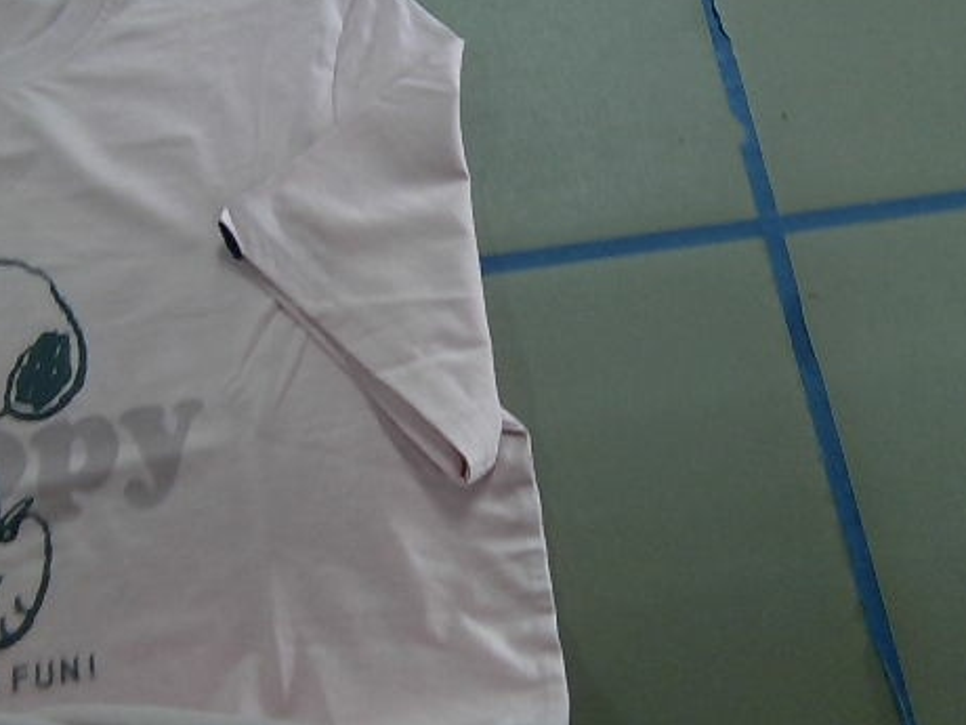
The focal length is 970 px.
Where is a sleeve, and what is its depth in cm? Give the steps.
Location: (360, 232)
Endpoints: (229, 249), (472, 223)
Size in pixels = √((472 - 229)² + (249 - 223)²) = 244 px
True size ≈ 10.8 cm
Distance from the camera = focal length × true size / size in pixels = 970 × 10.8 / 244 = 42.9 cm
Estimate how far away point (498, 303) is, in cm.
44.4
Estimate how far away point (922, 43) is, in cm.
50.2
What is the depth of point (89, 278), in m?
0.428
